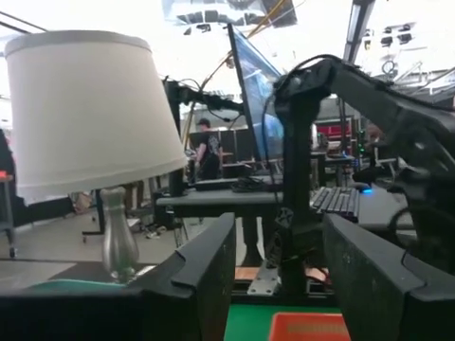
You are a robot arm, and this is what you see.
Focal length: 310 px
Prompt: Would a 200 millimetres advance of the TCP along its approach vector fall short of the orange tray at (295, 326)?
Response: Yep.

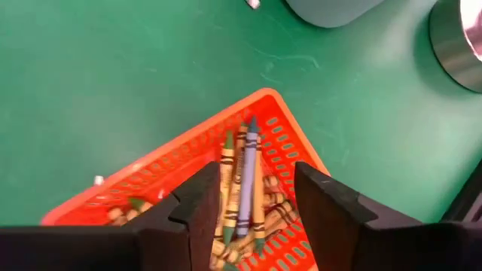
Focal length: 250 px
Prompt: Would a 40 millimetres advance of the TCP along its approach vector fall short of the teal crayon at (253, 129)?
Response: Yep.

